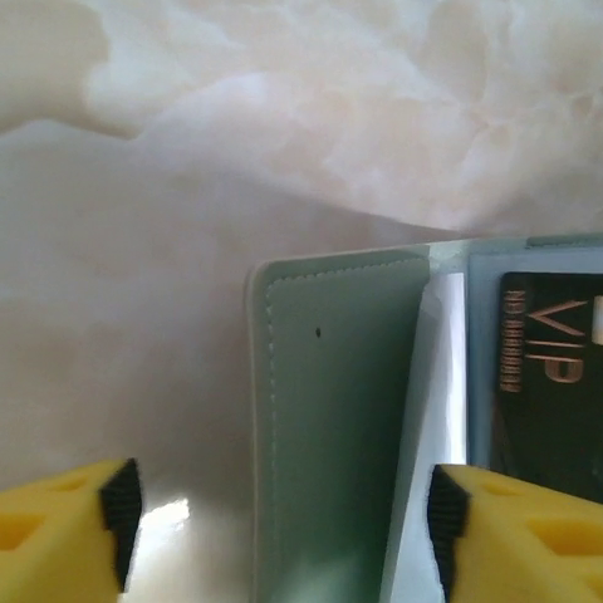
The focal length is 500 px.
[request] Up or down, and how much, to bring the fingers in line with the black plastic card at <572, 377> in the wrist camera picture? Answer in a sentence.
[reply] I'd say 9 mm up.
[request] For the next grasp on the black plastic card at <572, 377>, shift left or shift right? Tell me briefly.
[reply] The black plastic card at <572, 377>? right.
[request] Guess how far the black plastic card at <572, 377> is from the lens. Answer in a sentence.
[reply] That's 110 mm.
